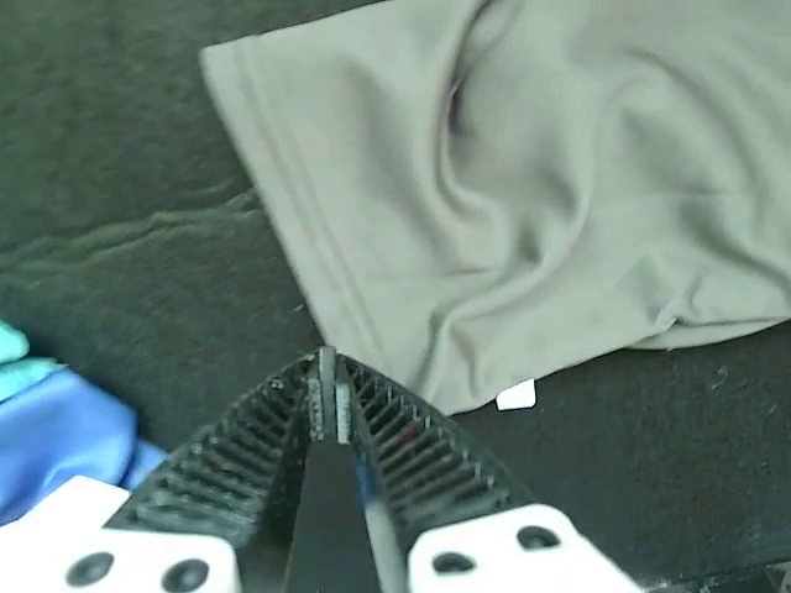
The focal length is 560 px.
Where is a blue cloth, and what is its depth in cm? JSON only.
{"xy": [50, 431], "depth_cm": 22.5}
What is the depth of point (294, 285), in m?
0.221
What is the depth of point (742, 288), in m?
0.225
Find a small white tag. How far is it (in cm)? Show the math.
Location: (518, 397)
Endpoints: (495, 397), (536, 393)
Size in the image = √((536 − 495)² + (397 − 393)²) = 41 px
Real size ≈ 1.7 cm
Distance = focal length × real size ÷ size in the image = 560 × 1.7 ÷ 41 = 23.2 cm
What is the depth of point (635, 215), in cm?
22.1
